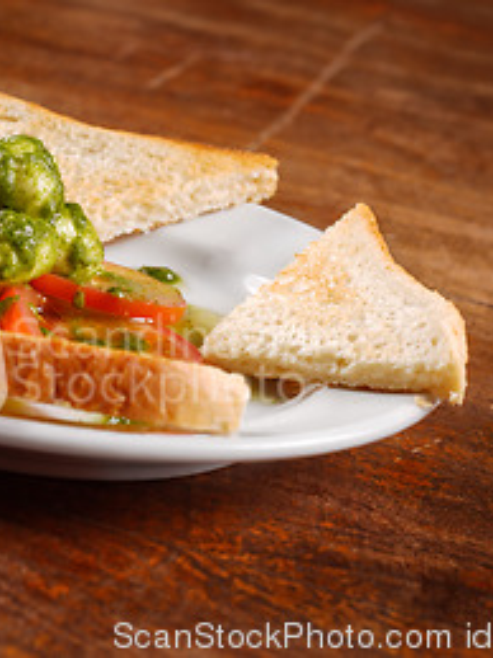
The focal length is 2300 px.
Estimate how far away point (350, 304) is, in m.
0.65
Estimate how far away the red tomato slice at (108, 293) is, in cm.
67.4
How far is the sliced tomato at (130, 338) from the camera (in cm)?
65.1
